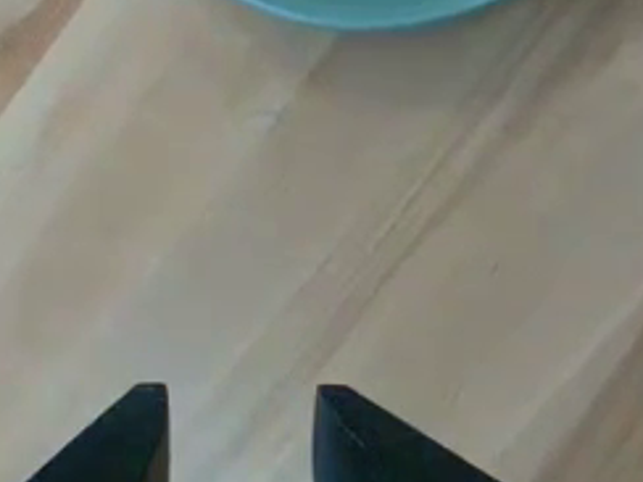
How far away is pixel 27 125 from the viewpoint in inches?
12.79

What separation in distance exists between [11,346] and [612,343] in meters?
0.22

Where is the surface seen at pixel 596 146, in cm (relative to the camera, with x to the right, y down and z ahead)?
(9.0, -3.1, 30.5)

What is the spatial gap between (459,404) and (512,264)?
5.1 centimetres

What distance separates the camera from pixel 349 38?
315mm

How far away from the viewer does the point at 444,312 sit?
0.31 metres

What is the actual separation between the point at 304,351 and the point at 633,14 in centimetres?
15.8

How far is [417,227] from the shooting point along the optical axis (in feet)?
1.01

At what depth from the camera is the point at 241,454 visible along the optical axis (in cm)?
31.1

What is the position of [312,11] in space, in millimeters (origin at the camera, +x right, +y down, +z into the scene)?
(-5, -80, 306)

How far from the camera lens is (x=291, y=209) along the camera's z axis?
0.31 m

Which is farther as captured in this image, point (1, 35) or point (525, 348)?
point (1, 35)

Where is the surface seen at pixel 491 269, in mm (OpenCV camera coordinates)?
(56, 10, 306)

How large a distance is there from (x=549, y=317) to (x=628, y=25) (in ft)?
0.33

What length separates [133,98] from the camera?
0.32 metres

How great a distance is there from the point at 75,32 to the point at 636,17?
0.20 meters

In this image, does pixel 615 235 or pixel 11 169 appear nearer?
pixel 615 235

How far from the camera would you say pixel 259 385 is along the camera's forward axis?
31.2cm

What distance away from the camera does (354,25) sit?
299mm

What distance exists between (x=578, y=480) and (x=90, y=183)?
0.665 ft
